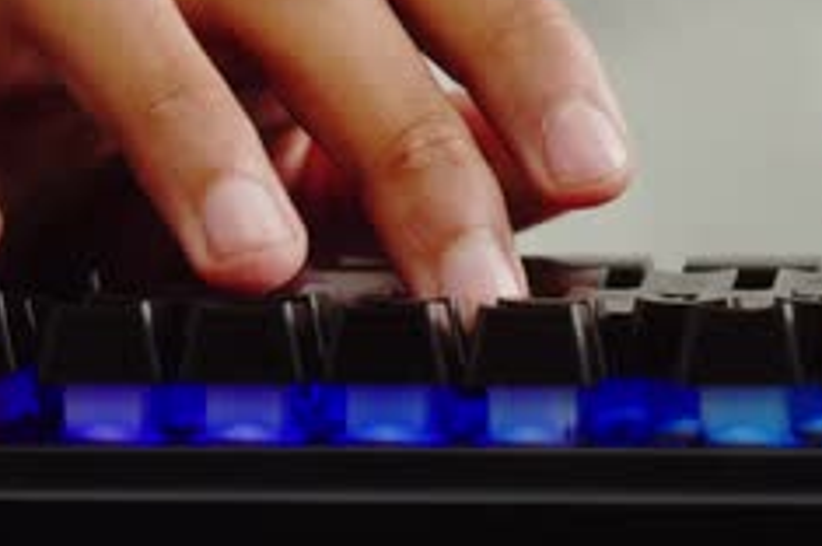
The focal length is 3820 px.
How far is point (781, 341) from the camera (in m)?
0.431
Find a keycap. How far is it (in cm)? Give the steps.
Location: (753, 267)
Endpoints: (683, 267), (820, 267)
Size in pixels = 820 − 683 = 137 px
Real size ≈ 1.8 cm
Depth = focal length × real size / size in pixels = 3820 × 1.8 / 137 = 50.2 cm
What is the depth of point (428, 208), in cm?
52.0
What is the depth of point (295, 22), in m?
0.564
